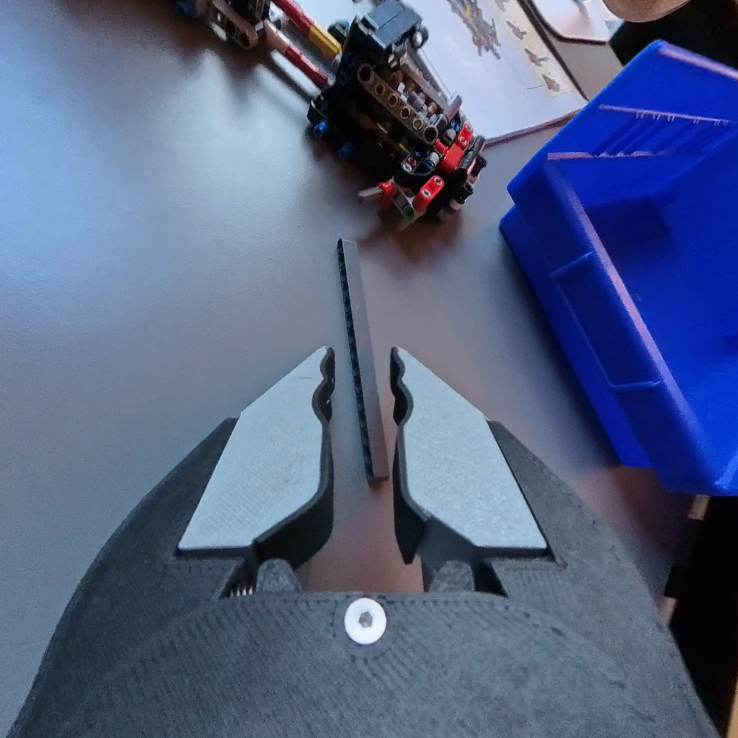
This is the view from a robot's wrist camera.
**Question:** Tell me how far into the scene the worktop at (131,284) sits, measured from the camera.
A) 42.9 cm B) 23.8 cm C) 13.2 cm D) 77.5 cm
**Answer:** C) 13.2 cm

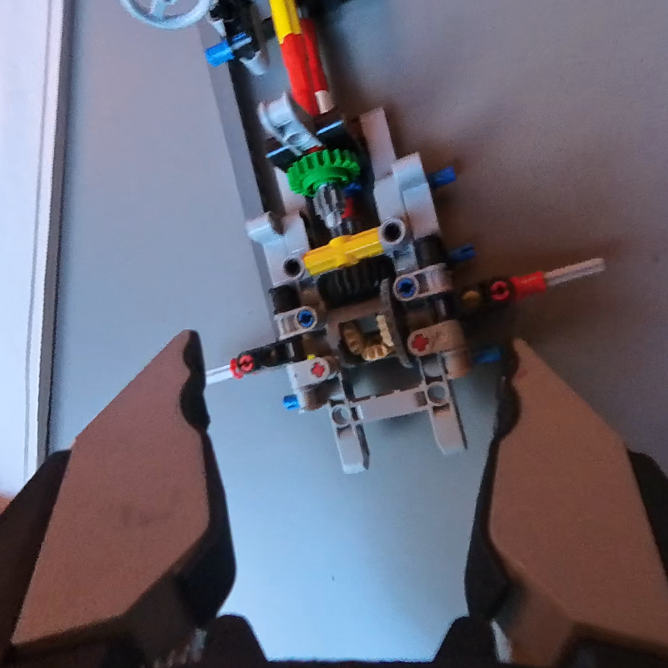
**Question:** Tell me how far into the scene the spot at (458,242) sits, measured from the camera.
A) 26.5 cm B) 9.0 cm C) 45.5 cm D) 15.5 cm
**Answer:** D) 15.5 cm

